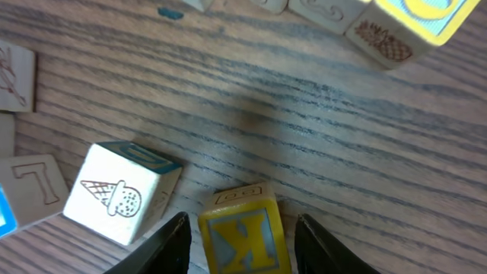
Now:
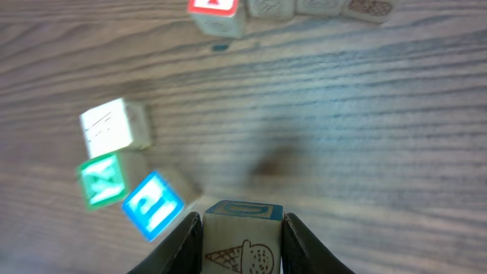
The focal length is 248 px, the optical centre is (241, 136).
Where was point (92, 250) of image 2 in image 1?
out of view
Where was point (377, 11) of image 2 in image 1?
[390, 52]
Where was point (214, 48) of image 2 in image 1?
[162, 11]
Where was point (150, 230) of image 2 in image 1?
out of view
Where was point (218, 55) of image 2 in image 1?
[165, 24]
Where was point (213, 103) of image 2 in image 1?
[134, 87]
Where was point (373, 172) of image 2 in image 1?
hidden
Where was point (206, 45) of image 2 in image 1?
[154, 2]
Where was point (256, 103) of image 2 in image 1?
[191, 110]
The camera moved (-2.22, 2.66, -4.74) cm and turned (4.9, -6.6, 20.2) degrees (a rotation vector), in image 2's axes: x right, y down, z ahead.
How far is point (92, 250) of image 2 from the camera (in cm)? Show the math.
Match in image 1: out of view, so can't triangulate
Depth: about 18.8 cm
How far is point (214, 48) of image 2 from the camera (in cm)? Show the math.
Match in image 1: (162, 11)
Lens distortion: small
With the camera's turn undone = (162, 11) rotated by (-4.9, 6.6, -20.2) degrees = (162, 67)
Parallax in x = 162 - 214 = -52 px
Pixels from centre = 162 - 241 = -79 px
Depth = (focal length * move right - pixels from centre * move ahead) / parallax = (248 * (-2.22) - (-79) * (-4.74)) / (-52) = (-550.56 - 374.46) / (-52) = -925.02 / (-52) = 17.8 cm
